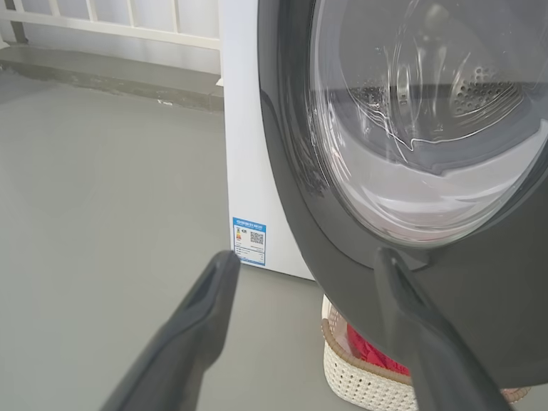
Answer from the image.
the point at <264, 169> depth estimate (m) = 0.600
the point at <269, 384> depth from viewpoint (m) = 0.522
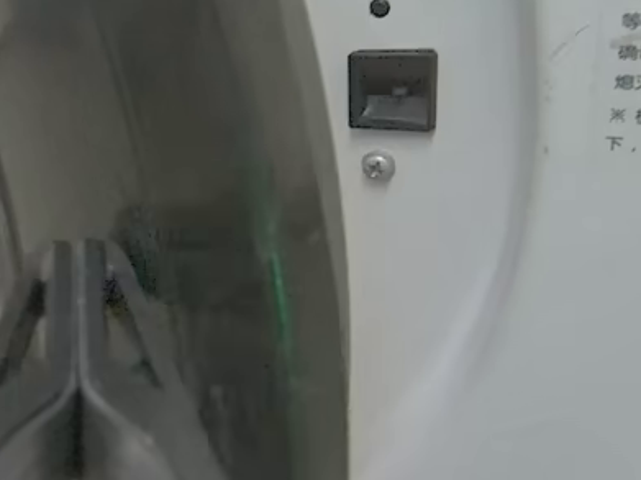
the point at <504, 141> depth estimate (m) = 0.235
the point at <399, 86> depth from viewpoint (m) = 0.236
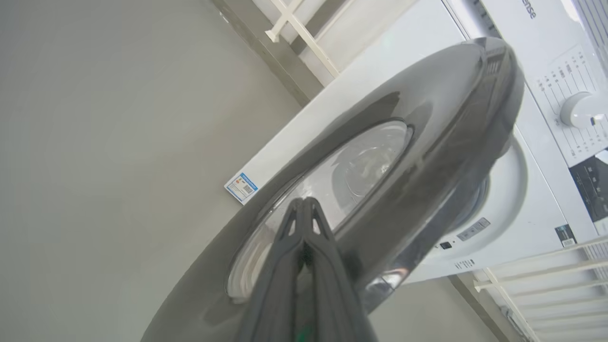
the point at <202, 242> depth estimate (m) = 0.654
